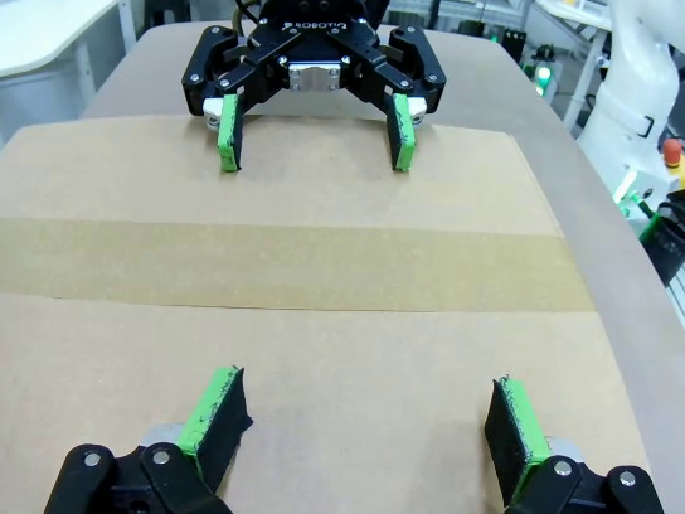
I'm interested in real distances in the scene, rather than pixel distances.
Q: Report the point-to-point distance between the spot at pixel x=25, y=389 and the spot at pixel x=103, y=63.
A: 1568 mm
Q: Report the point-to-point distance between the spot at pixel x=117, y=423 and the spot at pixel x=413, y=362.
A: 106 mm
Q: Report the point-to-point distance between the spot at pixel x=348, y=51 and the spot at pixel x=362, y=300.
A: 158 mm
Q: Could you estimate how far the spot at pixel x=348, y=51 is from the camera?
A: 253 mm
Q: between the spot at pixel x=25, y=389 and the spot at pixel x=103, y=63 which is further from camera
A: the spot at pixel x=103, y=63
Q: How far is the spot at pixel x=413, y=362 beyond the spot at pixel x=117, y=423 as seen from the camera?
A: 26 mm
